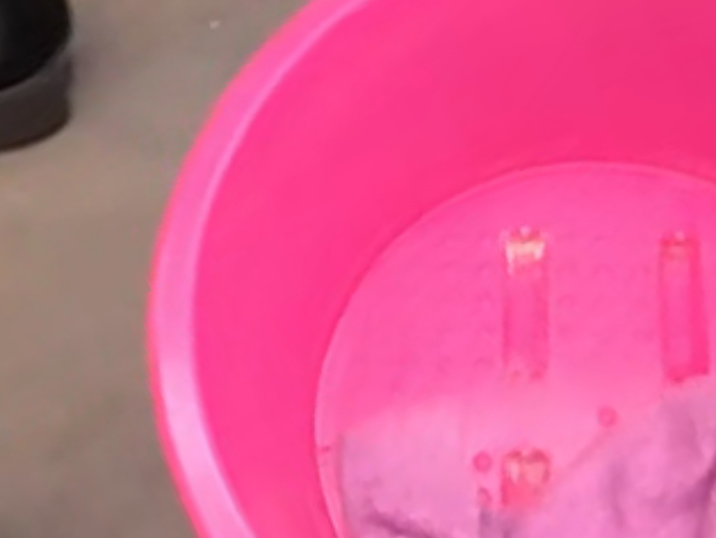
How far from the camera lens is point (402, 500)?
65.4cm

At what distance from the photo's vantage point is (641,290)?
2.345 feet

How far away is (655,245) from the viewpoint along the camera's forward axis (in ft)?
2.387

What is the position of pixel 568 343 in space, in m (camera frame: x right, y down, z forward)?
(0.113, 0.040, 0.706)

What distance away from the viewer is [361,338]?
2.320ft

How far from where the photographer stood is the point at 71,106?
1.869m

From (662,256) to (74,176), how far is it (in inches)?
49.45

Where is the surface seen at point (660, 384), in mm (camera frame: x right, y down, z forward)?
(158, 60, 689)

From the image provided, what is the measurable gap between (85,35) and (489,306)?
4.464 ft

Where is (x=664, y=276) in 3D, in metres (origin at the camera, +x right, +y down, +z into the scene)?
(0.167, 0.004, 0.719)

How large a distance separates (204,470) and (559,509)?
210mm

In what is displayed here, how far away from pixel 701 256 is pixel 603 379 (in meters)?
0.092

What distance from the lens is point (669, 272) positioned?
72.0cm

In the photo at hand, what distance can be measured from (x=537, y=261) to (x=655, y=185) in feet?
0.265

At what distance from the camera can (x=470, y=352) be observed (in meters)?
0.708

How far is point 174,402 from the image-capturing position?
0.520 m

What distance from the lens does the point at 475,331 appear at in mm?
711
